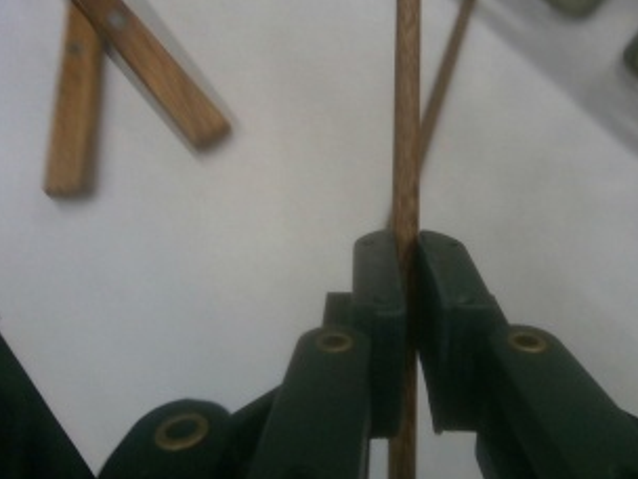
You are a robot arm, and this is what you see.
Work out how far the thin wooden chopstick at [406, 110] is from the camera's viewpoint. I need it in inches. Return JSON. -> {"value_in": 3.4}
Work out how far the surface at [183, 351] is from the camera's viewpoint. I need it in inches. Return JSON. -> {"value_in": 6.4}
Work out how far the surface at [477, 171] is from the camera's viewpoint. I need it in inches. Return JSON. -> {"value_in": 6.5}
